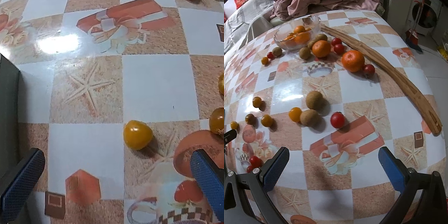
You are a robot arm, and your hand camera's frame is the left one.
The width across the yellow tomato at pixel (137, 134) works out to 2cm.
The distance from the camera to the worktop at pixel (154, 81) is 15cm.
The yellow tomato at pixel (137, 134) appears at a camera distance of 12cm.
As the crow flies, the worktop at pixel (154, 81) to the dark tray at pixel (7, 87) is 14cm.
